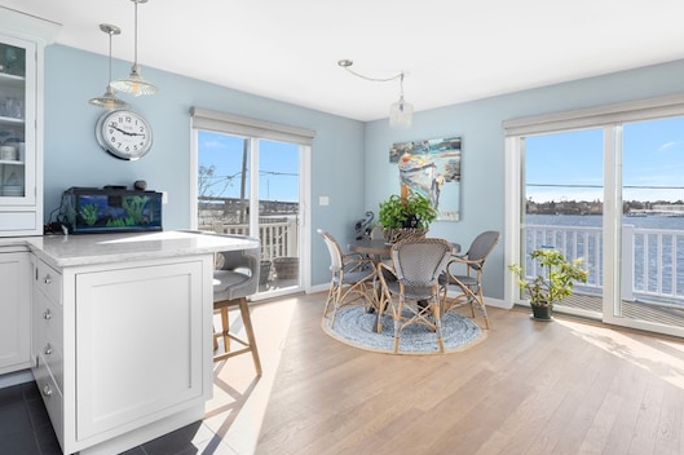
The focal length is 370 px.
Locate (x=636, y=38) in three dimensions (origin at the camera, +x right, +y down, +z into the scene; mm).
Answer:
(2185, -1408, 2674)

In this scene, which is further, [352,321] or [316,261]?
[316,261]

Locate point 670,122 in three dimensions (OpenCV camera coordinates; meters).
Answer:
(2.97, -0.96, 3.30)

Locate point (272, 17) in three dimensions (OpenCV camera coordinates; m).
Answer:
(-0.47, -1.40, 2.40)

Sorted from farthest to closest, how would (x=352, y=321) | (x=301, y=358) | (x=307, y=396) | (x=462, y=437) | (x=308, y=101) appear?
(x=308, y=101) → (x=352, y=321) → (x=301, y=358) → (x=307, y=396) → (x=462, y=437)

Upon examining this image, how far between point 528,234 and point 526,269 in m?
0.40

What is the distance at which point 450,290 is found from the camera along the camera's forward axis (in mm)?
4652

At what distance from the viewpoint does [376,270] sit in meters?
3.42

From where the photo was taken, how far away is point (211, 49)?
2.93m

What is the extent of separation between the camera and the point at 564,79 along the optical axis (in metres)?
3.59

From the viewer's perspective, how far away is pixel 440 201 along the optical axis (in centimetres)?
468

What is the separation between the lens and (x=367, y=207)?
18.1 ft

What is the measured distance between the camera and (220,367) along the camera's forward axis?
2633 mm

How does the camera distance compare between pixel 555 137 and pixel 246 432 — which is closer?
pixel 246 432

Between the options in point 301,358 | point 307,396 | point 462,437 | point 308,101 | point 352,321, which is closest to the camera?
point 462,437

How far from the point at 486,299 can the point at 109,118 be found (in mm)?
4224

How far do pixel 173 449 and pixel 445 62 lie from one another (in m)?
3.30

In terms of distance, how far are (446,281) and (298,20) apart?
103 inches

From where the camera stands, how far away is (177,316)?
181 cm

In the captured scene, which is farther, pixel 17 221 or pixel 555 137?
pixel 555 137

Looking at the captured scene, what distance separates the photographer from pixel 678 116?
3126mm

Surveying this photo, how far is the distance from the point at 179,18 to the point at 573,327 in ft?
13.6

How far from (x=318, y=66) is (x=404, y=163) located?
6.93 feet
